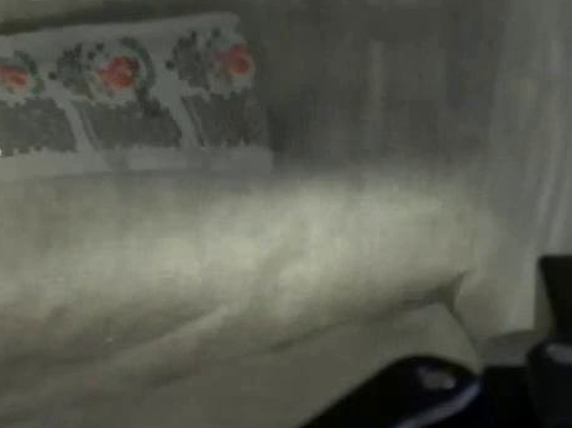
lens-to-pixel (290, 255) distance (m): 0.233
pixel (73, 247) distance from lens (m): 0.238
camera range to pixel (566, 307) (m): 0.141
